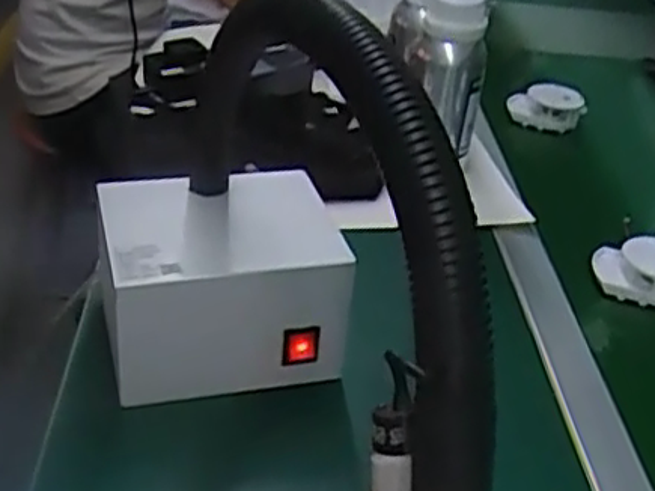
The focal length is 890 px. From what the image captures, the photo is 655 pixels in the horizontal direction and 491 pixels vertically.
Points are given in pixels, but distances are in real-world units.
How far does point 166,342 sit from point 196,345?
2.0 centimetres

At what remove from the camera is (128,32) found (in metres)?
1.28

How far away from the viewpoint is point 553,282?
0.80m

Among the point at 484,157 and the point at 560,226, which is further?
the point at 560,226

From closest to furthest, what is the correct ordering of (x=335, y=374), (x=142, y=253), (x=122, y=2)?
(x=142, y=253)
(x=335, y=374)
(x=122, y=2)

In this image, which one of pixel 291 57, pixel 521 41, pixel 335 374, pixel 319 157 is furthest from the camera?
pixel 521 41

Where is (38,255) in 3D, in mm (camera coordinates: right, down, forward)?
(-525, 18, 1596)

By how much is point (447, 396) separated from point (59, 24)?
114.3 centimetres

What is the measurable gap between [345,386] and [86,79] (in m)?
0.86

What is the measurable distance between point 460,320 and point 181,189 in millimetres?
358

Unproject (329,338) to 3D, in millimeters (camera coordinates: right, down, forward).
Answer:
(1, 63, 604)

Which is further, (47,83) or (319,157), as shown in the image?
(47,83)

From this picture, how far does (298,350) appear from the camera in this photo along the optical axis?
60.4 centimetres

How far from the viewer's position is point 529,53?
1382 mm

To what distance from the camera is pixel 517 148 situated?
1.03 metres

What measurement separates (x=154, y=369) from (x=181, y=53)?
49.2cm

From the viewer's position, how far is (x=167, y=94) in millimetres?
967

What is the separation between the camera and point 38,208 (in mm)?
1542

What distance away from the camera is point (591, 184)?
1081 mm

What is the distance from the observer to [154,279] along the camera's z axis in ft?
1.79

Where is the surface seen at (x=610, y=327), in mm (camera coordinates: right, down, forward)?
(380, 110, 1206)

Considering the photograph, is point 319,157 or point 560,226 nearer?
point 319,157

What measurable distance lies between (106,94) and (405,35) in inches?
21.98
